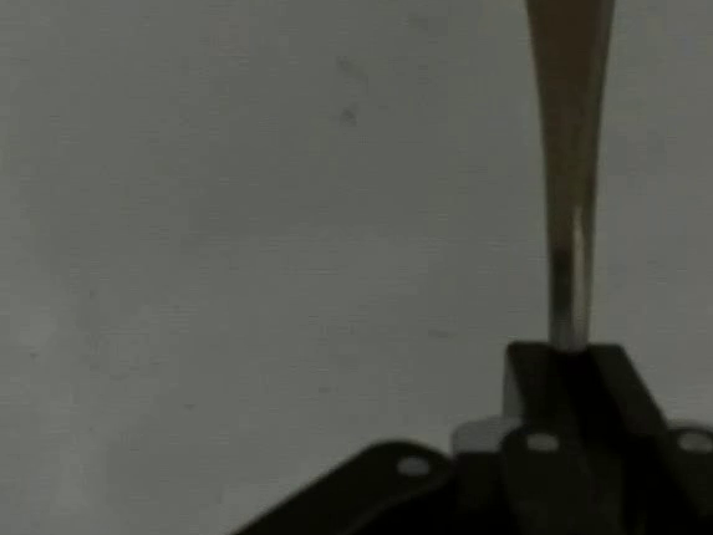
the spot at (587, 478) depth from viewpoint:
0.115 m
distance camera to the spot at (388, 205):
0.239 m
the spot at (686, 116) distance from viewpoint:
0.231 m
